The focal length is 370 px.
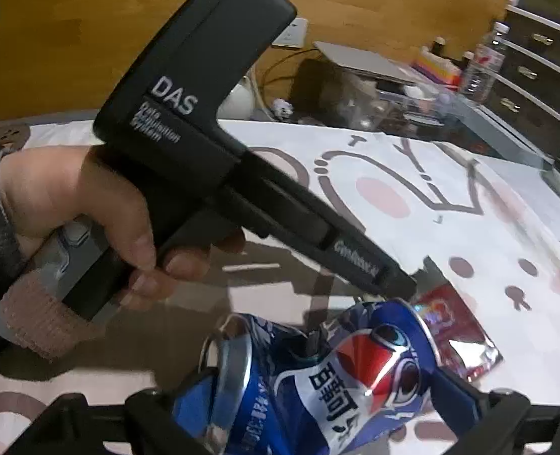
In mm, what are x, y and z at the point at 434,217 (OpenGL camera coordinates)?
(147, 13, -338)

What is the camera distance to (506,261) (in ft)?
0.99

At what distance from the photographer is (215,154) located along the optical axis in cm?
12.3

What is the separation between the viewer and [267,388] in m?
0.11

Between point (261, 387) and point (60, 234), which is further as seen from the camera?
point (60, 234)

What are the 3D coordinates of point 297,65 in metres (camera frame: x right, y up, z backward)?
(0.036, 0.451, -0.970)

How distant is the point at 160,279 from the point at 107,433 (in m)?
0.08

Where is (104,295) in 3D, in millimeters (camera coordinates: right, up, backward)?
(-78, -27, -150)

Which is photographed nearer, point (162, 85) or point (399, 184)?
point (162, 85)

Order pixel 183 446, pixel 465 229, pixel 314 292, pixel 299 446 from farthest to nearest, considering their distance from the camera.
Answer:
pixel 465 229, pixel 314 292, pixel 299 446, pixel 183 446

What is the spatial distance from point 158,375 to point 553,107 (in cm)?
81.1

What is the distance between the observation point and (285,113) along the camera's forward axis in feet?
3.14

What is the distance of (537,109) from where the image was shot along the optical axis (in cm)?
63.2

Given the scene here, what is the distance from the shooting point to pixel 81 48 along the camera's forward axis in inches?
32.09

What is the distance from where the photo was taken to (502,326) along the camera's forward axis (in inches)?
9.40

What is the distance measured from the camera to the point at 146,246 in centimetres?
13.8

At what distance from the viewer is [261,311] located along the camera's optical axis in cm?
22.1

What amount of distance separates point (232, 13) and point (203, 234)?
89 mm

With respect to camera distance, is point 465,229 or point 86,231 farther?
point 465,229

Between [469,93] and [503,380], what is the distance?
79.6 cm

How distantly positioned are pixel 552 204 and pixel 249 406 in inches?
21.51

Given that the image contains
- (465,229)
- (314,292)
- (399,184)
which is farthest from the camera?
(399,184)

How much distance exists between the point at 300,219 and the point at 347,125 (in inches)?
28.10
